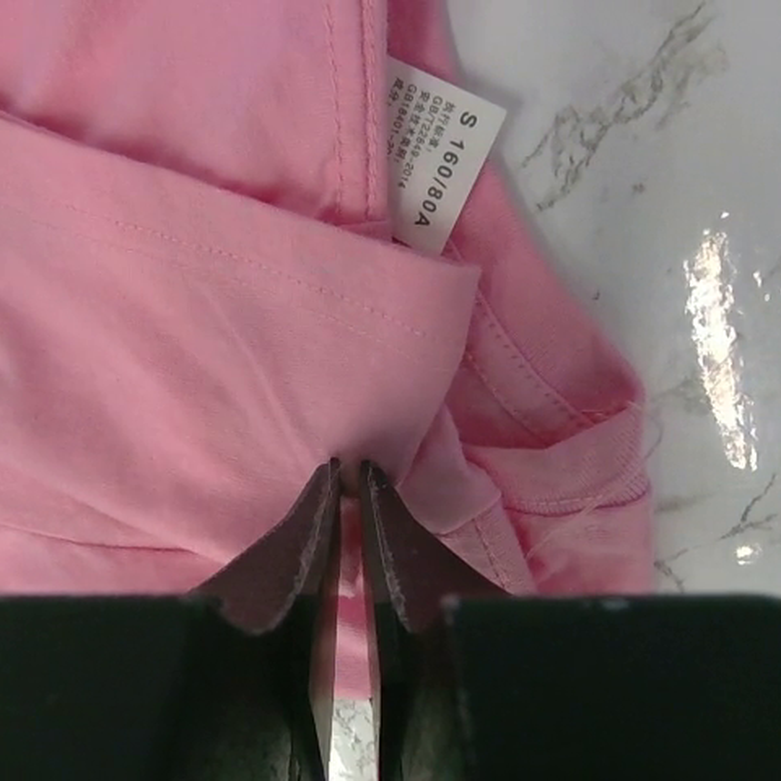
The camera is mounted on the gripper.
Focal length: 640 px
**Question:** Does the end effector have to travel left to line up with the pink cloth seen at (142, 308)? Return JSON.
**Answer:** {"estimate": true}

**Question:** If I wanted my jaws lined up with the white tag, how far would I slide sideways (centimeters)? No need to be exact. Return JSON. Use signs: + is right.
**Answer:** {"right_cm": 2}

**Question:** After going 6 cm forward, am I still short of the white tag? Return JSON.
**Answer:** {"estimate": false}

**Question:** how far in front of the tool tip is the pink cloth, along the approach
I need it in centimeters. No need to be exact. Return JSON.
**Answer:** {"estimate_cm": 3}

